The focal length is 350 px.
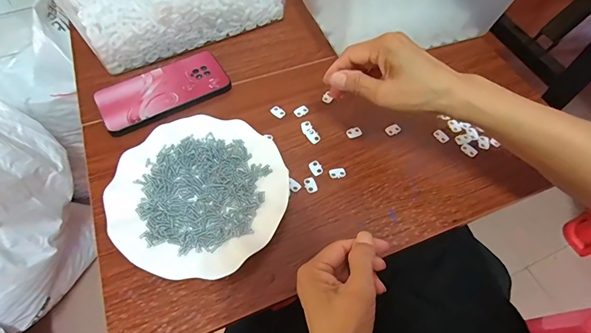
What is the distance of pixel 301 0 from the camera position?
0.572 m

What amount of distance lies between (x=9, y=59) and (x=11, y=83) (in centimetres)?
8.3

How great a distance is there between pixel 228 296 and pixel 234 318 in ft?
0.068

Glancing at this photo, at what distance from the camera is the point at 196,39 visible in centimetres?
49.9

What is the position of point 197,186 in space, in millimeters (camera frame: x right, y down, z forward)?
(-108, 22, 390)

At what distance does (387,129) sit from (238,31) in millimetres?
267

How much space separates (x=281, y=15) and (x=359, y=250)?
0.397 m

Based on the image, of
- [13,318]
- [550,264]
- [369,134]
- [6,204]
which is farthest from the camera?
[550,264]

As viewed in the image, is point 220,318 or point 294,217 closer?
point 220,318

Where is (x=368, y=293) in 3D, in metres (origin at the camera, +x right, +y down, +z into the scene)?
(0.057, 0.100, 0.277)

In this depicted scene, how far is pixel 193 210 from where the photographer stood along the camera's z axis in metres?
0.375

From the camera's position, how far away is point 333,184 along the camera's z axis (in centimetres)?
40.4

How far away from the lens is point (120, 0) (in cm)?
47.4

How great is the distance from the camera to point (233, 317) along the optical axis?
33.0cm

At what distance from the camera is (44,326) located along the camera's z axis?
741mm

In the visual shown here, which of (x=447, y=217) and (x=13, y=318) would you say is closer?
(x=447, y=217)

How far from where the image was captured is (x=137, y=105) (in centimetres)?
44.1

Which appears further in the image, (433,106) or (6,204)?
(6,204)

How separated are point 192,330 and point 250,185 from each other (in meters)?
0.153

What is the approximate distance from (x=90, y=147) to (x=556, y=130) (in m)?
0.486

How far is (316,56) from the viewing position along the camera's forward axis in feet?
1.675

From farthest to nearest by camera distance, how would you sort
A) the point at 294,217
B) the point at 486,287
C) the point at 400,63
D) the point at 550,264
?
1. the point at 550,264
2. the point at 486,287
3. the point at 294,217
4. the point at 400,63

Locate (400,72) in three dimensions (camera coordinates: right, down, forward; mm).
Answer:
(96, -87, 323)
